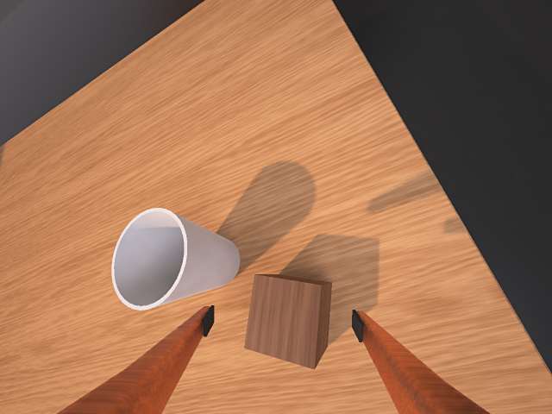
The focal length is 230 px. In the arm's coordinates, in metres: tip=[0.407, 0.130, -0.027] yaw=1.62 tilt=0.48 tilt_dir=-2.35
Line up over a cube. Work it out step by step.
Cube: pixel (289, 318)
Going straight down, the gripper lands at: (302, 305)
Error right in the image ≈ -0.011 m
Error up in the image ≈ -0.010 m
Image right, in the arm's axes = (cos(yaw), sin(yaw)) = (cos(1.62), sin(1.62)) = (-0.049, 0.999)
Image up, in the arm's axes = (-sin(yaw), cos(yaw)) = (-0.999, -0.049)
Move = error right · image right + error up · image up = -0.011 · (-0.049, 0.999) + (-0.010) · (-0.999, -0.049) = (0.011, -0.010) m
Goal = tip + move = (0.407, 0.130) + (0.011, -0.010) = (0.418, 0.120) m
Distance to move = √(0.011² + (-0.010)²) = 0.015 m
Already lined up (within 0.02 m)? 0.015 < 0.02, so yes
